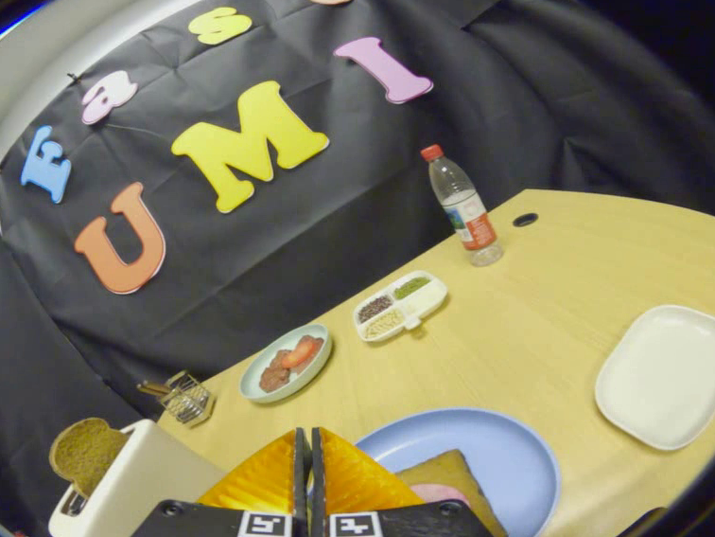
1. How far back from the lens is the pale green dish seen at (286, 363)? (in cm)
51.2 centimeters
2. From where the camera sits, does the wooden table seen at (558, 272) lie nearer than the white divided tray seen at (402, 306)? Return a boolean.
True
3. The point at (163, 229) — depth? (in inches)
28.6 inches
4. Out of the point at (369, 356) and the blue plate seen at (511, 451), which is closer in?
The blue plate seen at (511, 451)
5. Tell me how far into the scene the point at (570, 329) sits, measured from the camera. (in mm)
265 millimeters
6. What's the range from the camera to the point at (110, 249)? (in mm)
694 millimeters
